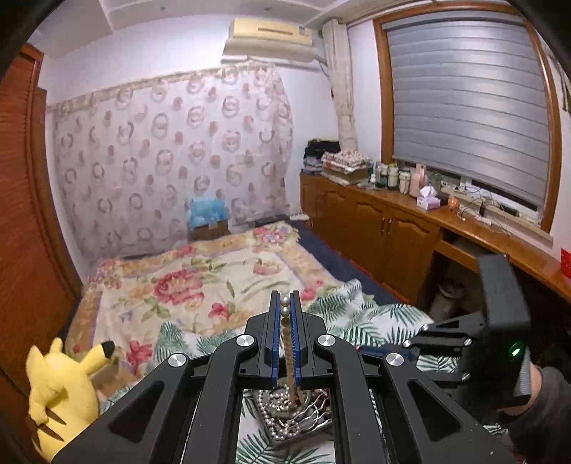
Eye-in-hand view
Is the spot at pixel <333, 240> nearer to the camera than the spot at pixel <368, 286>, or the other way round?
The spot at pixel <368, 286>.

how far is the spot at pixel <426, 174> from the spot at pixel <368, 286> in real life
1.03 meters.

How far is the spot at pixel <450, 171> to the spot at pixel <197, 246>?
1.85 meters.

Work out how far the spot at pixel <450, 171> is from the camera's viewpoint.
1.23 meters.

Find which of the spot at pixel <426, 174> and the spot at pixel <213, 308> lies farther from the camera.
The spot at pixel <426, 174>.

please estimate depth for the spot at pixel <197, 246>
1.29 meters.

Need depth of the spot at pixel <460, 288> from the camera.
1.19 meters.

